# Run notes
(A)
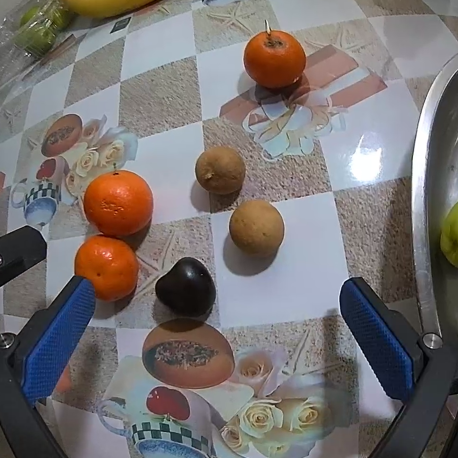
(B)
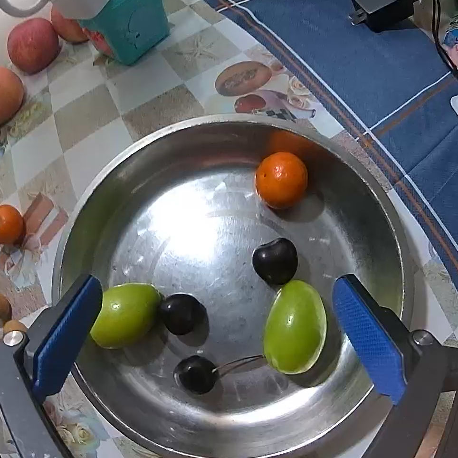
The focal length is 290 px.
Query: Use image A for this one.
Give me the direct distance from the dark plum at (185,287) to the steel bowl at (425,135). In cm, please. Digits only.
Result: 12.8
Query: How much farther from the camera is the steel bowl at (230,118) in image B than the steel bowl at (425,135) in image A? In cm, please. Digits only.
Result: 9.3
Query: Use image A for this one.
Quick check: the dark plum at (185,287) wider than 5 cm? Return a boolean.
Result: false
